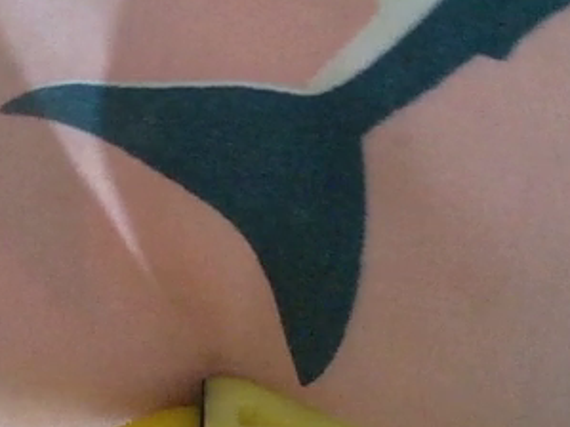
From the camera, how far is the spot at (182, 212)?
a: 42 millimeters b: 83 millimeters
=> b
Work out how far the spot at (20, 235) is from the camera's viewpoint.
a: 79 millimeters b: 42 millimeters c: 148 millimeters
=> a
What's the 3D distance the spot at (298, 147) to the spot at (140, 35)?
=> 22 millimeters
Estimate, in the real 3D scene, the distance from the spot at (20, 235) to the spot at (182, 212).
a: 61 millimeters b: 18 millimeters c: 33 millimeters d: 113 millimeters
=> b
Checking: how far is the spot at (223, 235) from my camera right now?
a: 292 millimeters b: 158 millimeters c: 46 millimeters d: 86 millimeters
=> d
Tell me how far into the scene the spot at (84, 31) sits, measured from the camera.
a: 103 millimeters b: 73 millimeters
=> b
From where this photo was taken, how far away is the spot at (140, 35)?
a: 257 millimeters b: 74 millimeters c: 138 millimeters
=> b
